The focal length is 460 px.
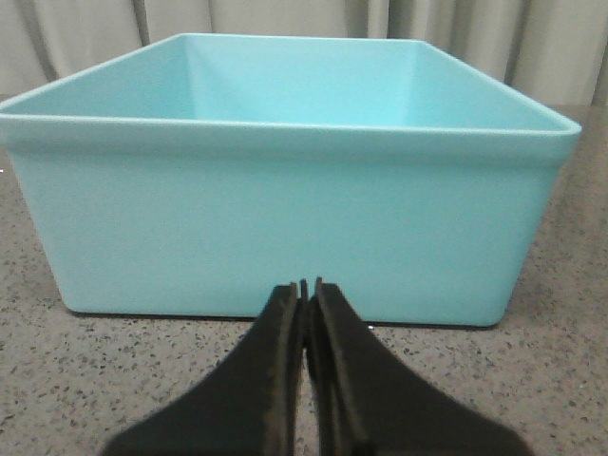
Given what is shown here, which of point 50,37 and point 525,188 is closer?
point 525,188

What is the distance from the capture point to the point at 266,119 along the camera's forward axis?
1.640ft

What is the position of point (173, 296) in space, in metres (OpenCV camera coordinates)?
(-0.064, 0.044, 0.227)

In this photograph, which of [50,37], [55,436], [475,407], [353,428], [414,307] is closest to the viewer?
[353,428]

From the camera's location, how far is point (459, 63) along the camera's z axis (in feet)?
1.120

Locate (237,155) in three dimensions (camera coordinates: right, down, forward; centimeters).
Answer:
(-2.8, -2.1, 18.9)

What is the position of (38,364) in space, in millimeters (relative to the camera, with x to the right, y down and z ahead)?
(-118, 70, 207)

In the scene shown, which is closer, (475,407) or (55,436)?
(55,436)

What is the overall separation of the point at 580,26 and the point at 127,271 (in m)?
0.679

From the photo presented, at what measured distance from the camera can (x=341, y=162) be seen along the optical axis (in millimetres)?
190

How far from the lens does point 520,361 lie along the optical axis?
0.216 m

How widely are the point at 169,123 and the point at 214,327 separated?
0.104m

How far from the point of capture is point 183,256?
0.215m

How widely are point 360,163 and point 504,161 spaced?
0.057 meters

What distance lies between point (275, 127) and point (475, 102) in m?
0.171

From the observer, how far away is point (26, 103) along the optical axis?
21.4cm

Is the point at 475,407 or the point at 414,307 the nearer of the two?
the point at 475,407

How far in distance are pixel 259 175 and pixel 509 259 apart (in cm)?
11.9

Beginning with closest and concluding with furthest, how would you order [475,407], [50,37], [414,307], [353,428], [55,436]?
[353,428]
[55,436]
[475,407]
[414,307]
[50,37]

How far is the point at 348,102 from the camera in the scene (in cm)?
49.0

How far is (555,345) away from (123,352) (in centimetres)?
20.3

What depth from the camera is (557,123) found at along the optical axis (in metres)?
0.200

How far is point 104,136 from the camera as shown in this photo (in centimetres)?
18.6
